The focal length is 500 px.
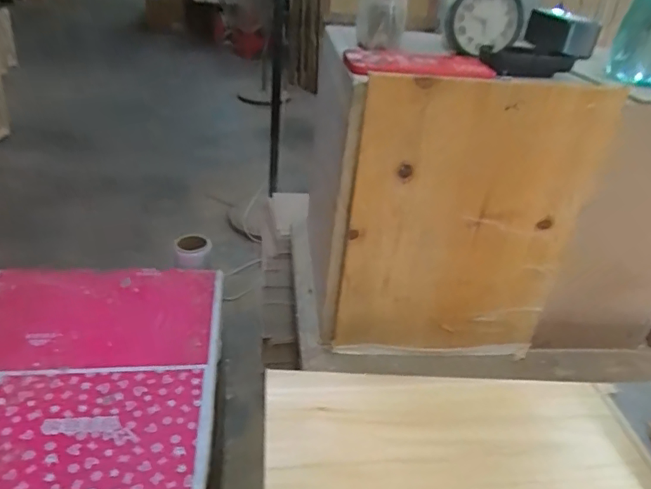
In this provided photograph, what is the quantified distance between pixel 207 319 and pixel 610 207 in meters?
0.796

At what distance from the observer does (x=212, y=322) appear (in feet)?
3.575

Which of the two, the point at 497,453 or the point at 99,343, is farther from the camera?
the point at 99,343

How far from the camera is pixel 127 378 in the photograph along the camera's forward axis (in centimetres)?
93.0

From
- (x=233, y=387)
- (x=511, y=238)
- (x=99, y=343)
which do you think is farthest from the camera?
(x=233, y=387)

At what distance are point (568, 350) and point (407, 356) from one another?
23.8 cm

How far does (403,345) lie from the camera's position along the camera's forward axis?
2.264 feet

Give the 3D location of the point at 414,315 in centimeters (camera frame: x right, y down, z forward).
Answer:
(11.9, 9.6, 66.8)

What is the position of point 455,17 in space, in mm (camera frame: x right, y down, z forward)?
(167, -291, 640)

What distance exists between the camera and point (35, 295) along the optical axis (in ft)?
3.538

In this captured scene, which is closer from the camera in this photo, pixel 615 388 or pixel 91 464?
pixel 615 388

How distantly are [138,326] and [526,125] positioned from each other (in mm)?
852

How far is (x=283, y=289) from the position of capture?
3.758 feet

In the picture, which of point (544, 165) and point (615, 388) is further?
point (615, 388)

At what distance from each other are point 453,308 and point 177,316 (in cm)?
65.1

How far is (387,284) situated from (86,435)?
0.568 meters

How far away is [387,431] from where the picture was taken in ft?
1.823

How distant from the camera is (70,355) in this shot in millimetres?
974

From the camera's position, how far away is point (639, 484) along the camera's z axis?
1.736 feet

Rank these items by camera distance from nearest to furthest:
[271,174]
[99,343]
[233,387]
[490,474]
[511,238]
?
1. [490,474]
2. [511,238]
3. [99,343]
4. [233,387]
5. [271,174]

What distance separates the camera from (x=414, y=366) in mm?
699

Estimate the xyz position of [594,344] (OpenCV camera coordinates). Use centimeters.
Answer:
(39.5, 14.7, 73.4)

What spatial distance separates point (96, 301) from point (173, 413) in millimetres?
374
